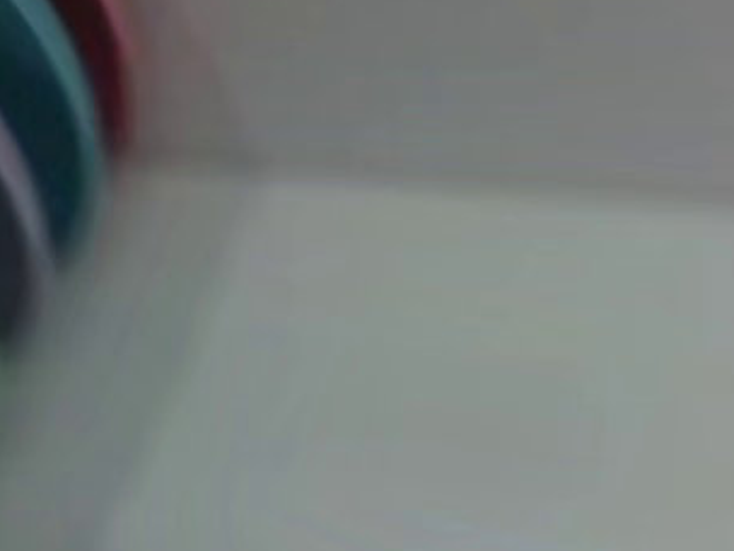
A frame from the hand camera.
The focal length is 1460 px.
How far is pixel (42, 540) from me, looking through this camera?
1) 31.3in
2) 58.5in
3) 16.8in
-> 3
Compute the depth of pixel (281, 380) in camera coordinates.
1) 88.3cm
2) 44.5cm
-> 2
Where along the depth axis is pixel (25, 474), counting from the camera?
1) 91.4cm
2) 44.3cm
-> 2
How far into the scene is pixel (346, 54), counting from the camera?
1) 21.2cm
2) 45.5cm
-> 2
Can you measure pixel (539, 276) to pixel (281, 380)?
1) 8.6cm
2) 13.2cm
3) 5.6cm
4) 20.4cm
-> 1
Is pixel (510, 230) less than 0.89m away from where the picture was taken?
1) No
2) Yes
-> 2
